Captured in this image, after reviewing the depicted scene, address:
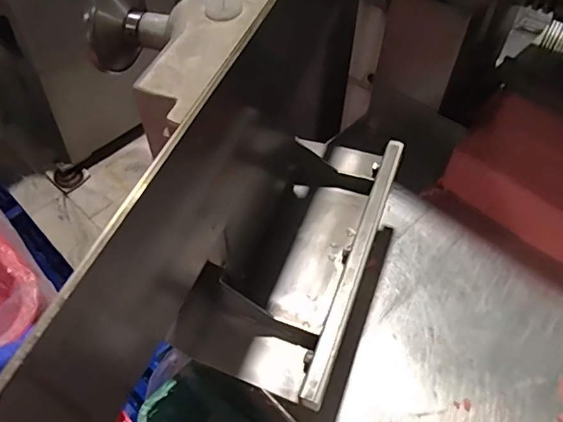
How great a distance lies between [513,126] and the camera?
78.2 centimetres

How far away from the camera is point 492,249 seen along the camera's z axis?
0.77m

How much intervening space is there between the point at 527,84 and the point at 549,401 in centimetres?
44.7

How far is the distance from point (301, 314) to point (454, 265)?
280 millimetres

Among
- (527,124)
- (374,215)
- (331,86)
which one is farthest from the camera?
(331,86)

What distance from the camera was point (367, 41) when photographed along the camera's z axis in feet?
2.63

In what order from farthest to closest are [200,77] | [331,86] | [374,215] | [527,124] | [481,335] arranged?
[331,86] → [527,124] → [481,335] → [374,215] → [200,77]

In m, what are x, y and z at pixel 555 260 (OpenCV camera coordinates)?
(0.374, 0.068, 0.757)

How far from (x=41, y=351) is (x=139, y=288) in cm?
33.8

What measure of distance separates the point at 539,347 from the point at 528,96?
1.192 ft

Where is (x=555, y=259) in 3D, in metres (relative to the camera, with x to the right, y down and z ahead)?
(0.375, 0.066, 0.757)

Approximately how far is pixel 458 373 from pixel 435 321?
68mm

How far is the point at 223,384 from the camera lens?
1028 millimetres

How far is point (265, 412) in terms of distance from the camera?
1.03 m

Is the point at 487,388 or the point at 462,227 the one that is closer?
the point at 487,388

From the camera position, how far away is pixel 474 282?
2.396 ft

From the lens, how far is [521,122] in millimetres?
782

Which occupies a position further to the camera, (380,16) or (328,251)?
(380,16)

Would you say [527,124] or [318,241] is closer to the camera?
[318,241]

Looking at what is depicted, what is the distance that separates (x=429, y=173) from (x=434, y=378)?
1.081 ft

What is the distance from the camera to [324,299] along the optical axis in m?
0.59

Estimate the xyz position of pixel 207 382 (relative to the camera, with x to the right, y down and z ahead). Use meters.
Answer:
(-0.154, 0.349, 1.022)

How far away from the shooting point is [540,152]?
2.516 ft
